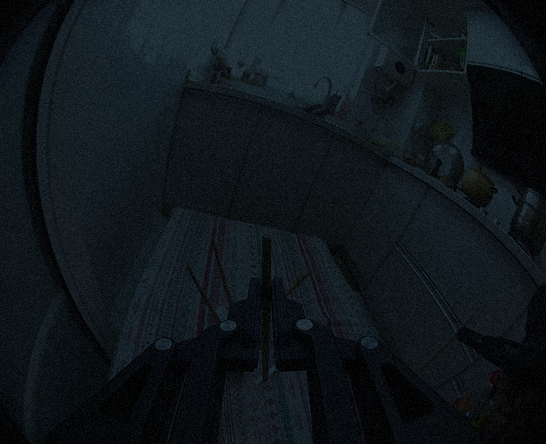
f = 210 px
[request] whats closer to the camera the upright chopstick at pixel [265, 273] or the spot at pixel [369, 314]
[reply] The upright chopstick at pixel [265, 273]
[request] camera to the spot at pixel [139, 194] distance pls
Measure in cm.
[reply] 72.7 cm
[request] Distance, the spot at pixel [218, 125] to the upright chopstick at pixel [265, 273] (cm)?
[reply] 99.9 cm
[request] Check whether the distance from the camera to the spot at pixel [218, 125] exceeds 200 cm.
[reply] No
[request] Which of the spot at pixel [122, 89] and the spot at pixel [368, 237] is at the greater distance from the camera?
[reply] The spot at pixel [368, 237]
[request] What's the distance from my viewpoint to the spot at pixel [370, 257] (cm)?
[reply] 112.8 cm
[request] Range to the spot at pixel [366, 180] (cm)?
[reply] 116.5 cm
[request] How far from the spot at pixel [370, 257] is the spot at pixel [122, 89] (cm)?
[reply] 135.3 cm
